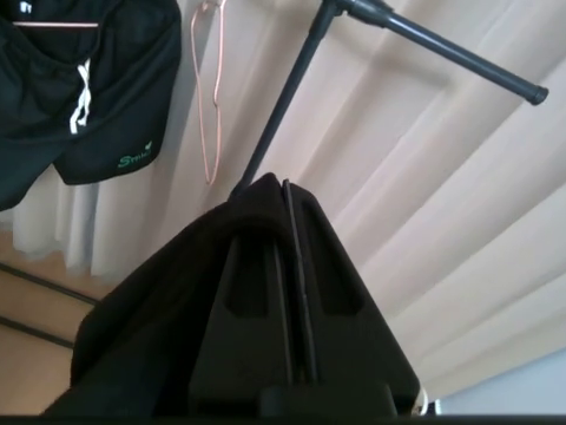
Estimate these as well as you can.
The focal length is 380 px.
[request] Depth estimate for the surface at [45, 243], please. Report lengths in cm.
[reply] 130.0
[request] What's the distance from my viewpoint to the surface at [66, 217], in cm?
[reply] 115.7
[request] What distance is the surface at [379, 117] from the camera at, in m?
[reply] 0.805
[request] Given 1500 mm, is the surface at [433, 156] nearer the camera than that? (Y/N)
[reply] Y.
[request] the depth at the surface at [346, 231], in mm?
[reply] 1028
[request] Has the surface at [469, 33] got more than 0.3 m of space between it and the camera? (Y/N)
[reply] Y.
